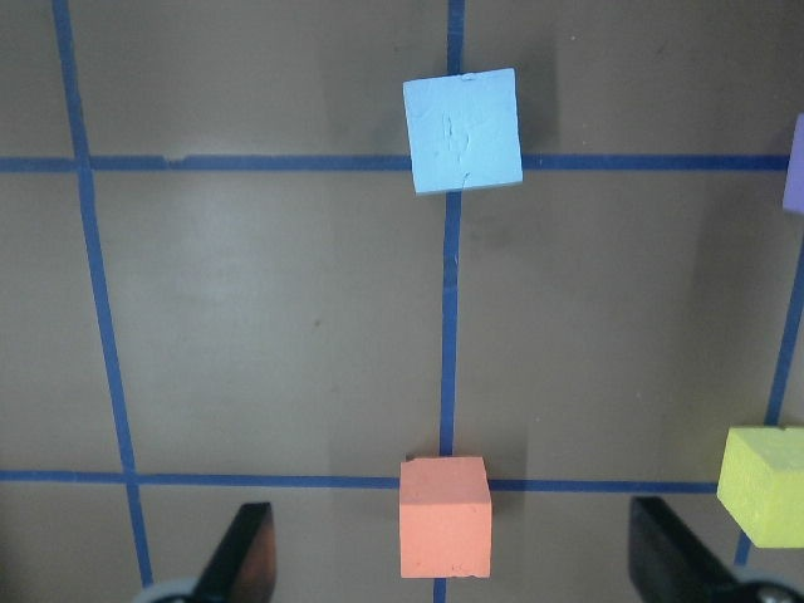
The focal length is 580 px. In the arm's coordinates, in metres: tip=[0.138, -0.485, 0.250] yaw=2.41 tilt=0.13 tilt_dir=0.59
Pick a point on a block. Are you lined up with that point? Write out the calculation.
Block: pixel (461, 116)
Going straight down, the gripper lands at: (433, 299)
Offset right in the picture ≈ 0.015 m
Offset up in the picture ≈ 0.116 m
Picture right, in the arm's axes = (cos(yaw), sin(yaw)) = (cos(2.41), sin(2.41)) = (-0.744, 0.668)
Picture up, in the arm's axes = (-sin(yaw), cos(yaw)) = (-0.668, -0.744)
Move = offset right · picture right + offset up · picture up = 0.015 · (-0.744, 0.668) + 0.116 · (-0.668, -0.744) = (-0.089, -0.076) m
Target = tip + move = (0.138, -0.485) + (-0.089, -0.076) = (0.049, -0.561) m
Distance to move = √((-0.089)² + (-0.076)²) = 0.117 m
Lined up (within 0.02 m)? 0.117 ≥ 0.02, so no
